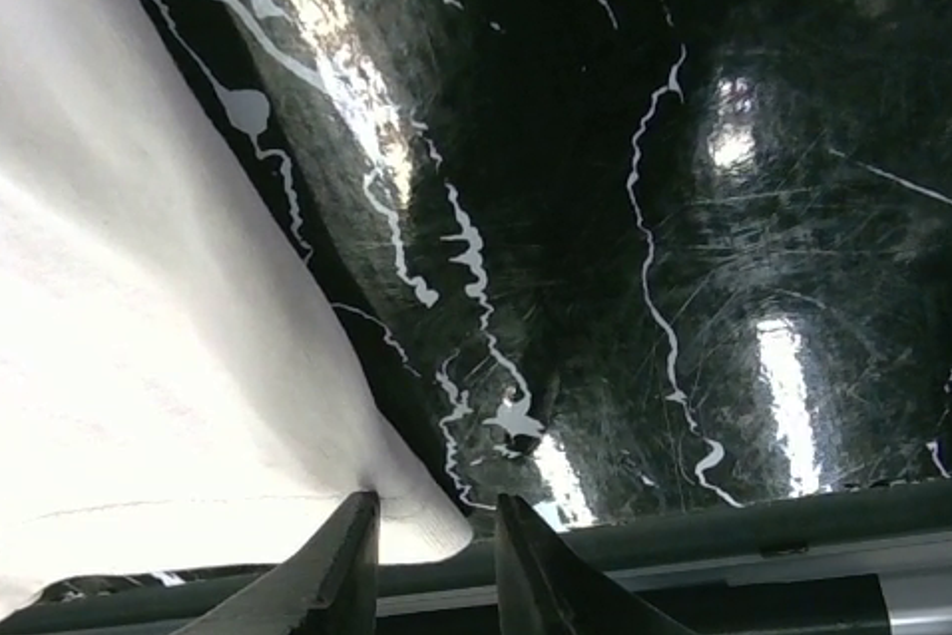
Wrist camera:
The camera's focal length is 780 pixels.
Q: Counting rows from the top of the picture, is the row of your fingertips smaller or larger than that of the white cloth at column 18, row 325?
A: The row number is larger for the fingertips.
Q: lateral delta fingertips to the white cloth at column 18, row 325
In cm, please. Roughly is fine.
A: Seen from the wrist camera, the white cloth is offset from the fingertips by 8 cm left.
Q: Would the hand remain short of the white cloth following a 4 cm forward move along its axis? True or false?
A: false
